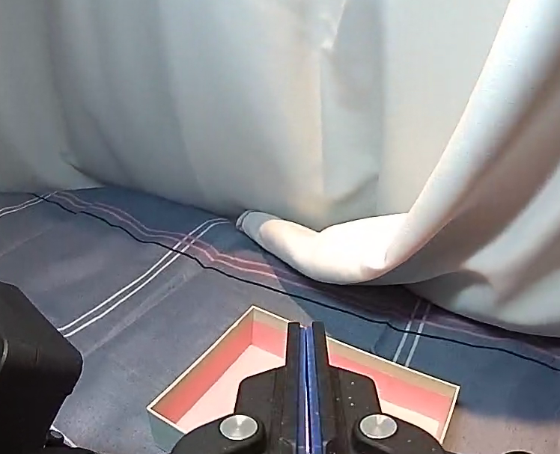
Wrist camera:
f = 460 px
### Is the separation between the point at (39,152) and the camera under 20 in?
no

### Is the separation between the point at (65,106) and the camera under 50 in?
yes

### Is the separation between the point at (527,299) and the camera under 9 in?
no

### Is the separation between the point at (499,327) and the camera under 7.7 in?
no

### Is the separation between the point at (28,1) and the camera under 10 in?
no

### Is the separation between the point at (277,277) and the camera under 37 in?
yes

